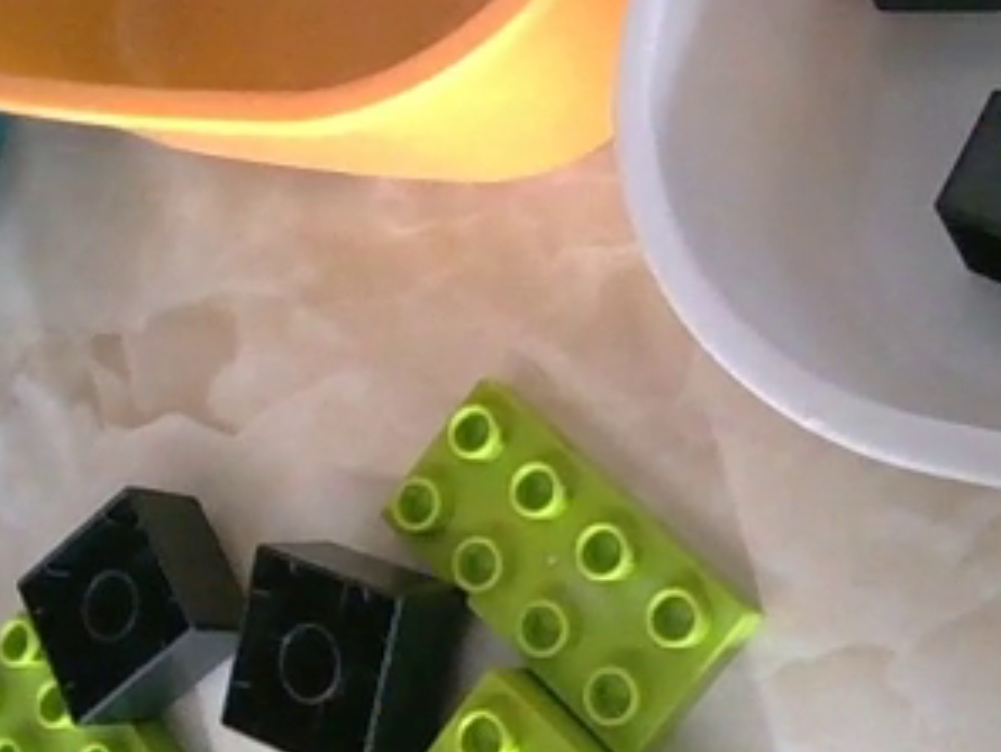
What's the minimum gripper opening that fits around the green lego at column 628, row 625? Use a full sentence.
A grasp on the green lego at column 628, row 625 requires a jaw opening of about 3.0 centimeters.
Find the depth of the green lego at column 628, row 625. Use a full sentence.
From the viewpoint of this photo, the green lego at column 628, row 625 is 21.2 centimeters away.
